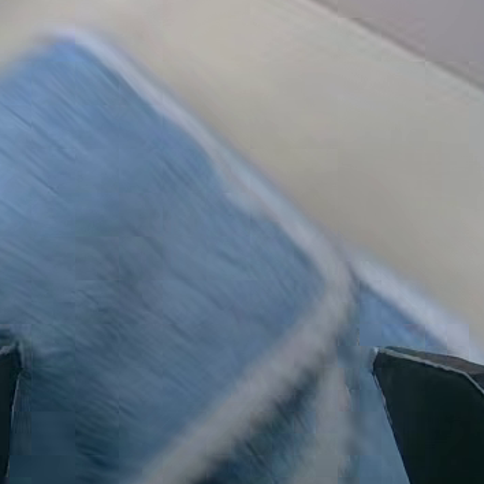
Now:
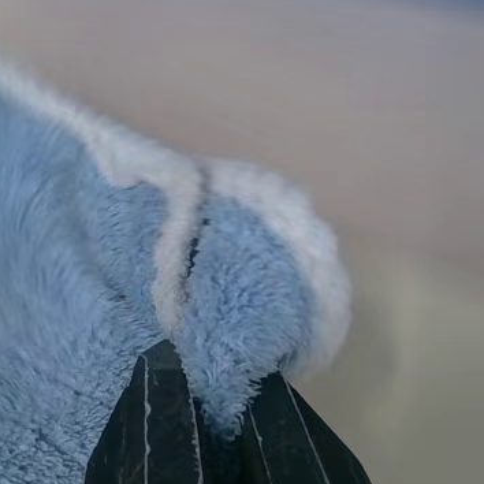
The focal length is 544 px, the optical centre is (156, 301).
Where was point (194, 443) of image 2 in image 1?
on the gripper
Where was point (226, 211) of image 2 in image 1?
moved
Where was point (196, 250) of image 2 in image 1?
moved
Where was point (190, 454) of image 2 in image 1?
on the gripper
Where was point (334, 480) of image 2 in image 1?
on the gripper
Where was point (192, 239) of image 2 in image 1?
moved
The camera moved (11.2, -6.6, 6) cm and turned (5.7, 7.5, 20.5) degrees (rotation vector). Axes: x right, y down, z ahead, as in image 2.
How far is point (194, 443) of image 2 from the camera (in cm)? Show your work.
In image 1: it moves with the camera, so can't triangulate
Estimated depth: about 6.5 cm
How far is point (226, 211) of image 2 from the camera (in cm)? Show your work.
In image 1: it moved, so can't triangulate
Estimated depth: about 9.3 cm
